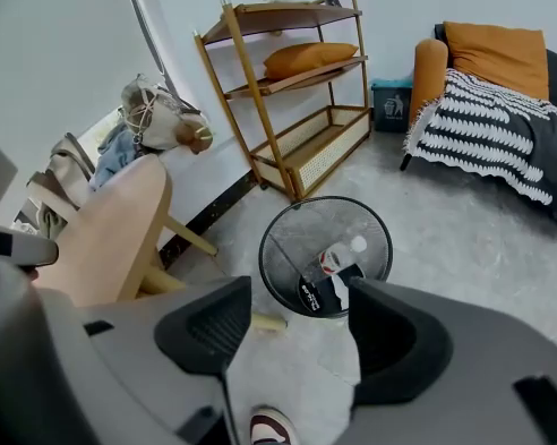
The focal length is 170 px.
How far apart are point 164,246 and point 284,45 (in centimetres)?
106.8

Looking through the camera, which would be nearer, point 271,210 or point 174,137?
point 174,137

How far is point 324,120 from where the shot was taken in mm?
939

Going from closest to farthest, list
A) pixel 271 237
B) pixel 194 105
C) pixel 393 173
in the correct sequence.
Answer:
pixel 271 237 → pixel 194 105 → pixel 393 173

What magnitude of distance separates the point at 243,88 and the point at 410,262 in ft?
2.780

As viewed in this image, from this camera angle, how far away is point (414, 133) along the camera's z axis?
1.326ft

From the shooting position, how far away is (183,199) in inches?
26.24

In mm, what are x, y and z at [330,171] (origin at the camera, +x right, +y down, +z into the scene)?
(233, -229, 729)

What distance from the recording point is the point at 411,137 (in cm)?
42.0

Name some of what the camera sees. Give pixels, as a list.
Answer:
- wooden shelf rack [296,20]

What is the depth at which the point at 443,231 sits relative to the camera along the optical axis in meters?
0.434

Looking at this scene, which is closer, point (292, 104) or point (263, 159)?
point (263, 159)

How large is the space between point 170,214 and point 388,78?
4.603 ft

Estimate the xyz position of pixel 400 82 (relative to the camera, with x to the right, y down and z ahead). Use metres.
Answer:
(0.682, -0.785, 0.631)

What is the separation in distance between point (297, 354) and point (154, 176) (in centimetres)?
52.2

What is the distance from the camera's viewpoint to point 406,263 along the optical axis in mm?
440

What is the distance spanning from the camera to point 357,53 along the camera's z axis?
0.539 m

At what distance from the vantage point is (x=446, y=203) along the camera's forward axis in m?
0.475
